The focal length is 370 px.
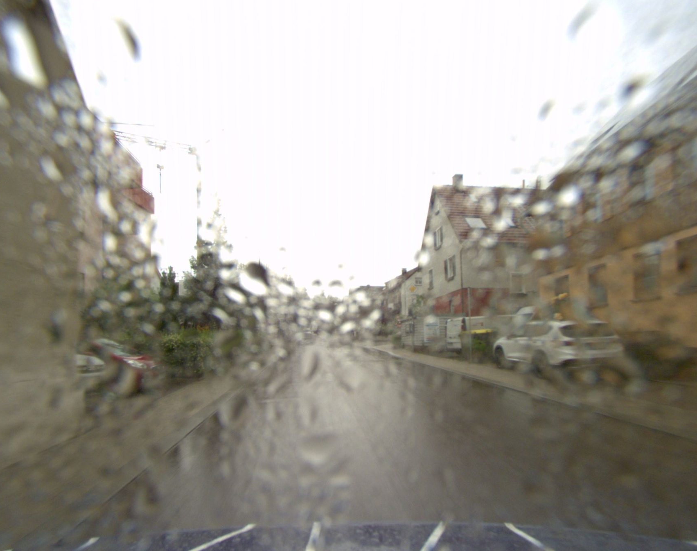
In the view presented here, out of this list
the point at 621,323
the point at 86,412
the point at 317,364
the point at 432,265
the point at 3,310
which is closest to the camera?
the point at 3,310

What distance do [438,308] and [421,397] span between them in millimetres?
21134

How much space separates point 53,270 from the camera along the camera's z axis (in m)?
4.93

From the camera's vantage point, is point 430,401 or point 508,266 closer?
point 430,401

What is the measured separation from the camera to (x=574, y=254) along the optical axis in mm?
14694

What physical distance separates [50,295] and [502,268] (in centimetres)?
2528

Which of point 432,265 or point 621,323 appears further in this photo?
point 432,265

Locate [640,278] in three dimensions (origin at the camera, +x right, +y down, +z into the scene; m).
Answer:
(8.45, 0.20, 11.78)

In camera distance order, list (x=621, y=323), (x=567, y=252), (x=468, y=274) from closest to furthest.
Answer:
(x=621, y=323), (x=567, y=252), (x=468, y=274)

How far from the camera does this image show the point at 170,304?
14.4 m

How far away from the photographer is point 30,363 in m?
4.27

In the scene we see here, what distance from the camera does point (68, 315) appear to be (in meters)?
5.08

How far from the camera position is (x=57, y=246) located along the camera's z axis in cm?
506

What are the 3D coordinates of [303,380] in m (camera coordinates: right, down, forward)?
(-1.56, 3.59, 12.21)

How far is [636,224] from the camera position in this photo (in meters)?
11.9

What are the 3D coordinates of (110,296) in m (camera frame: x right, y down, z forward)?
(-9.58, 0.83, 14.25)

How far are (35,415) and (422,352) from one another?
21174 mm

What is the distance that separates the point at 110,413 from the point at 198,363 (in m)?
4.02

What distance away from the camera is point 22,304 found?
14.1 ft

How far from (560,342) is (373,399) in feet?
17.8

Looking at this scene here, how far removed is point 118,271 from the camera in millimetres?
18467

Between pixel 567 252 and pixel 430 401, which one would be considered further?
pixel 567 252

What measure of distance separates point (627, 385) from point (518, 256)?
17.1 metres
